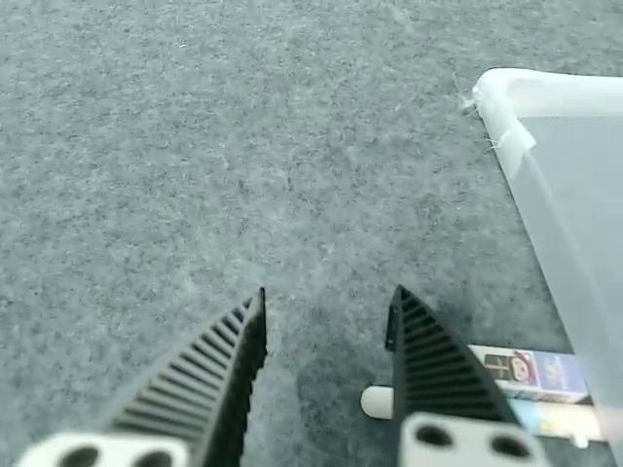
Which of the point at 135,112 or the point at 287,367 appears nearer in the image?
the point at 287,367

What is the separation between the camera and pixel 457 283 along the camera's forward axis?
190 millimetres

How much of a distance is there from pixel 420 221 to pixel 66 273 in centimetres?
16.3

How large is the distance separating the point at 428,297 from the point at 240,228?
0.091 m

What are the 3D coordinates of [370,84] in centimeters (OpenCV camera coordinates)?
(3.5, -8.9, 25.6)

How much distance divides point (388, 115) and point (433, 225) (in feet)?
0.241

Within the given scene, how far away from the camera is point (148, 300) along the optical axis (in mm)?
190

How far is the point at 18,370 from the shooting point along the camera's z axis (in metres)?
0.177

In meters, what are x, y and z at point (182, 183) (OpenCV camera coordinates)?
(-0.065, -0.027, 0.222)

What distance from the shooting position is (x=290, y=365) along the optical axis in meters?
0.175

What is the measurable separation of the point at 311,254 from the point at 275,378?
0.057 m

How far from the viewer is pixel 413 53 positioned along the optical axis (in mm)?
270

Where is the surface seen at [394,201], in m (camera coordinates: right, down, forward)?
(0.041, -0.017, 0.213)

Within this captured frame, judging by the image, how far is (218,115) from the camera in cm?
24.5

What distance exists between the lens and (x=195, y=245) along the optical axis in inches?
8.00

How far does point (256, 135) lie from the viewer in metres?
0.237

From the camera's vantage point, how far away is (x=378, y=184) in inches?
8.62

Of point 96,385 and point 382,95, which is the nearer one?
point 96,385

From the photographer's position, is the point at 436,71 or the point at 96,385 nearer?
the point at 96,385

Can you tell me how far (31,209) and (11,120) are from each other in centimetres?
7.2
